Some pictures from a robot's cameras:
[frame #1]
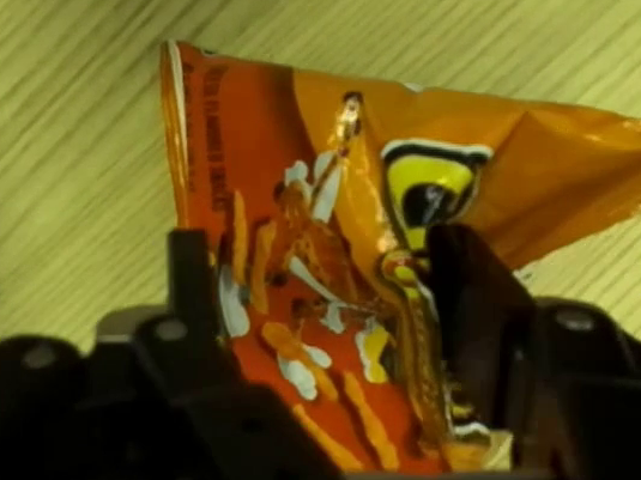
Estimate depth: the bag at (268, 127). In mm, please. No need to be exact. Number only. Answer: 186
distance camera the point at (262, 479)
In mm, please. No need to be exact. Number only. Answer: 88
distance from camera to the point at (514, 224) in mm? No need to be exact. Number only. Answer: 183
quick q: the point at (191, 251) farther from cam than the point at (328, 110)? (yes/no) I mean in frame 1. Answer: No
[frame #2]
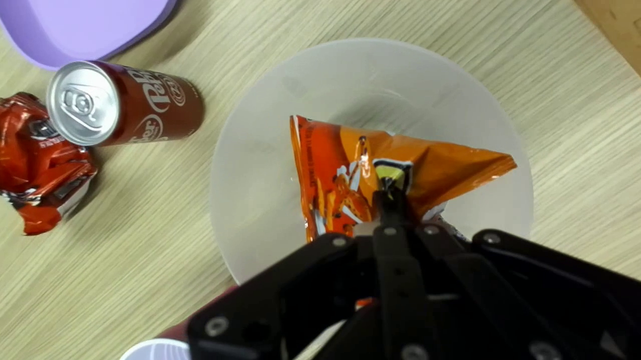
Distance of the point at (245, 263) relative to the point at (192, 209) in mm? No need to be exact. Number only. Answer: 118
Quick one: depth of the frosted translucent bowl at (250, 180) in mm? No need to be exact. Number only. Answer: 269
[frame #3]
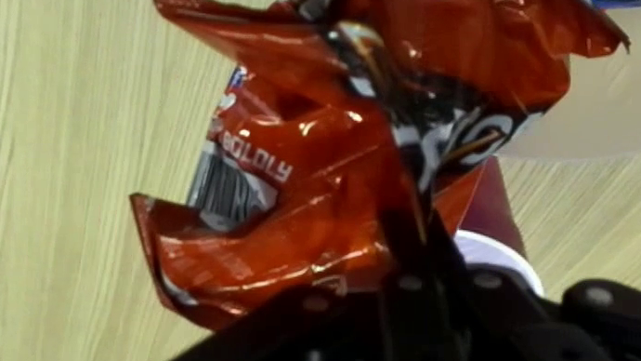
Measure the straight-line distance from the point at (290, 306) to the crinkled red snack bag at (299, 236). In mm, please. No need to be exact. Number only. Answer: 35
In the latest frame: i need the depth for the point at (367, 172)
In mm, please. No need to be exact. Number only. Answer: 152
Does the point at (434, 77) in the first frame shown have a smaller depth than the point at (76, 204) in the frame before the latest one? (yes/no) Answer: Yes
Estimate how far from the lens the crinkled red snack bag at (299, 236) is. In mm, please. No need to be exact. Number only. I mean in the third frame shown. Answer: 155
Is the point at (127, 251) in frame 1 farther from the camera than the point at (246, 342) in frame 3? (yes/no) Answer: Yes
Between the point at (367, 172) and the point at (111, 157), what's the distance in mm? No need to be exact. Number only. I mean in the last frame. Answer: 338
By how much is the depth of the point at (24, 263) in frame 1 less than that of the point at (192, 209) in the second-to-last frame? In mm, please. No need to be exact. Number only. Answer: 127
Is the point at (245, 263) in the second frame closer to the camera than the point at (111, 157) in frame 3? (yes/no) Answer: Yes
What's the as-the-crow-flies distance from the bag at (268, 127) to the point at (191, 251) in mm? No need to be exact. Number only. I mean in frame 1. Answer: 44
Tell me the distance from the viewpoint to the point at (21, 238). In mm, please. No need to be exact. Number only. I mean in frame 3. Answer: 526
